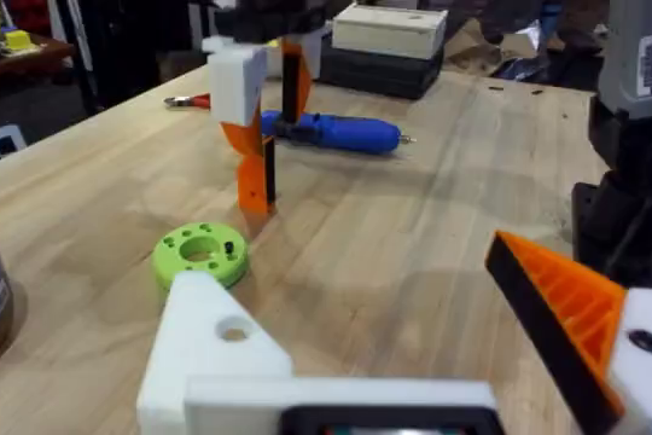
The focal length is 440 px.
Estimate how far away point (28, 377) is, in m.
0.329
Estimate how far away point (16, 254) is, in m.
0.444
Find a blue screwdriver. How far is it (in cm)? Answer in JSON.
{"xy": [361, 134], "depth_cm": 59.3}
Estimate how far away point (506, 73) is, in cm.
146.7
